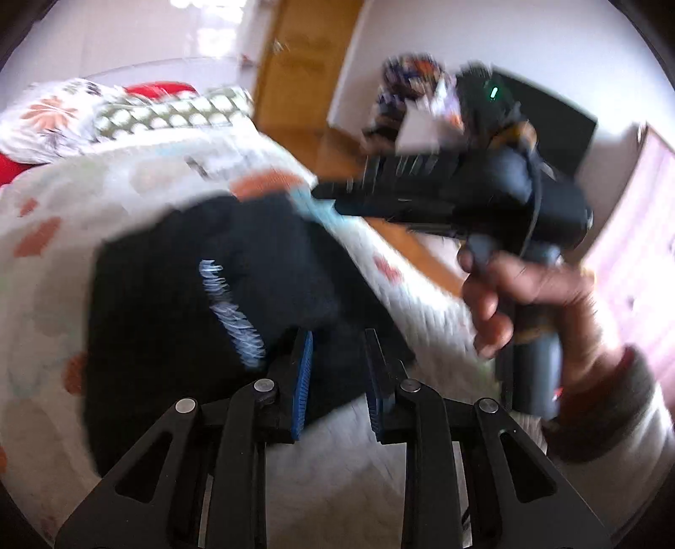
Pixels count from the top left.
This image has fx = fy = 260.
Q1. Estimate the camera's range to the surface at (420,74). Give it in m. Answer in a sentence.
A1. From the viewpoint of this photo, the surface at (420,74) is 1.377 m away.

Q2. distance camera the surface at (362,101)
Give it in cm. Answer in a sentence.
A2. The camera is separated from the surface at (362,101) by 231.4 cm.

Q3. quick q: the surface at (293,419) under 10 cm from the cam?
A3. Yes

